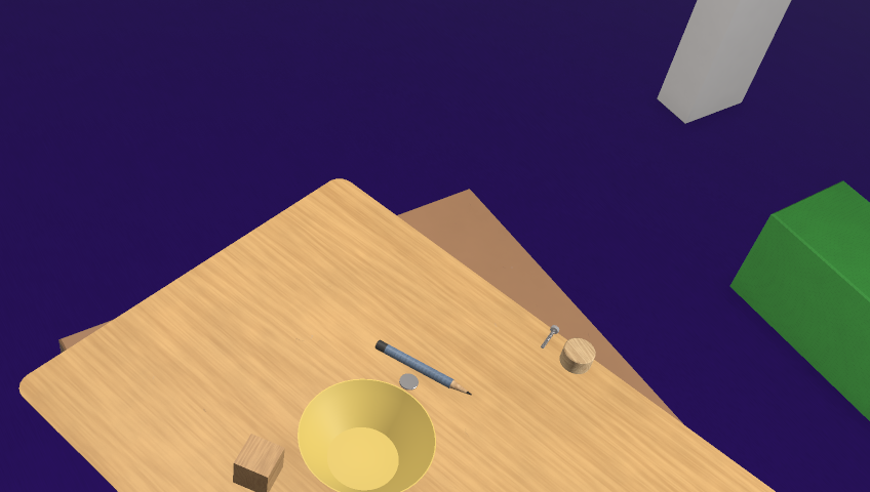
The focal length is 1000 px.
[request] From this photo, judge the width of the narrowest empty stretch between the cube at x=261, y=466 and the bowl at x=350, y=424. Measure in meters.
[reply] 0.015 m
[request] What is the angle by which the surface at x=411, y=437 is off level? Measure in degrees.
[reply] 52 deg
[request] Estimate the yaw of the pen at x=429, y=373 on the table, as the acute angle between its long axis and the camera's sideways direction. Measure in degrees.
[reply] 28 deg
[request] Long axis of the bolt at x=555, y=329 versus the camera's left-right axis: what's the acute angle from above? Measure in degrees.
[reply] 59 deg
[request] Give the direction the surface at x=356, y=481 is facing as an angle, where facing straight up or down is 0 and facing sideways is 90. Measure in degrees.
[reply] 0 deg
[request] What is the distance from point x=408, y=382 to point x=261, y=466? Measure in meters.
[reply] 0.186 m
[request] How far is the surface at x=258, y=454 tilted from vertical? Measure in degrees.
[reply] 90 deg
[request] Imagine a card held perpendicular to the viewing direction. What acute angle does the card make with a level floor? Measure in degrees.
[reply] 44 deg
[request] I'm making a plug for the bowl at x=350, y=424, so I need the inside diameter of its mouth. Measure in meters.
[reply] 0.123 m
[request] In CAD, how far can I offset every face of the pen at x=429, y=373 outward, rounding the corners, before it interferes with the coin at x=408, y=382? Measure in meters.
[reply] 0.005 m
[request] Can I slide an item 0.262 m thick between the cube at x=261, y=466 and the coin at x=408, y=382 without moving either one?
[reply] No
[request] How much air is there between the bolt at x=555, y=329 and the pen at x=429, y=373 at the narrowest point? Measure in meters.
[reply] 0.103 m
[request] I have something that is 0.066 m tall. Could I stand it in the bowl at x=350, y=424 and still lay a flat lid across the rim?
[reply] No
